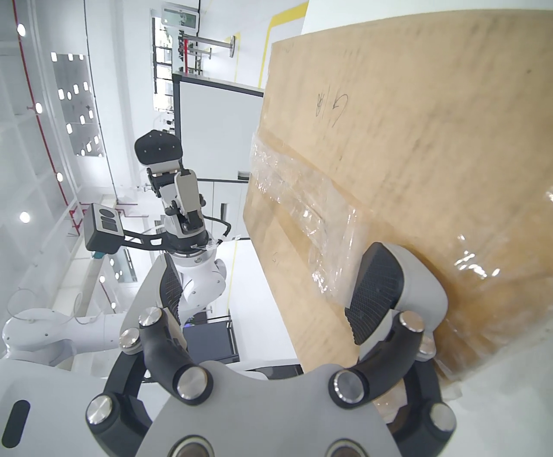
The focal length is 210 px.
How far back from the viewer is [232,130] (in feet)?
2.622

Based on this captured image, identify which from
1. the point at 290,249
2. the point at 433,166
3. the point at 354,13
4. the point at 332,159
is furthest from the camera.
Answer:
the point at 354,13

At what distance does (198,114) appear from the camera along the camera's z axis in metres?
0.724

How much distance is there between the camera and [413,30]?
96 mm

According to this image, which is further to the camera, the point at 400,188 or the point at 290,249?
the point at 290,249

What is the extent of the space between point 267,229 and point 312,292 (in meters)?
0.107

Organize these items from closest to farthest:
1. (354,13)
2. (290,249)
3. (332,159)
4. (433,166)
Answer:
(433,166) < (332,159) < (290,249) < (354,13)

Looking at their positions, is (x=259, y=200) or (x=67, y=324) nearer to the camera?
(x=259, y=200)

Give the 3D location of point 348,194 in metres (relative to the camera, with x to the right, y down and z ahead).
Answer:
(0.053, -0.022, 0.142)

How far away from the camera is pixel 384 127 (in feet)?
0.376

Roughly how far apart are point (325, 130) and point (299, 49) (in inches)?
3.79

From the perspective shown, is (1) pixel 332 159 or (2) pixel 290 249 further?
(2) pixel 290 249

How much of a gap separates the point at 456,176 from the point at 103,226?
0.333 m

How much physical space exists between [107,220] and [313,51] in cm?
30.2

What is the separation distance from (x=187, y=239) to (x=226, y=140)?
625 millimetres

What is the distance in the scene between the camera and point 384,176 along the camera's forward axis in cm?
11.8

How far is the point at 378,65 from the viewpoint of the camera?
11.3 centimetres

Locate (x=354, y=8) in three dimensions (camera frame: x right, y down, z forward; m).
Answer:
(0.148, -0.390, 0.336)

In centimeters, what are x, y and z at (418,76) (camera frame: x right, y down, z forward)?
(7.3, -7.5, 9.7)

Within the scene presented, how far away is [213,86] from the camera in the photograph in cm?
69.3

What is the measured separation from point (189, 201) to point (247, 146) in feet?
2.276

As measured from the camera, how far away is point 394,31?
10.4 cm

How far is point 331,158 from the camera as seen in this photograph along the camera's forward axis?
0.155m
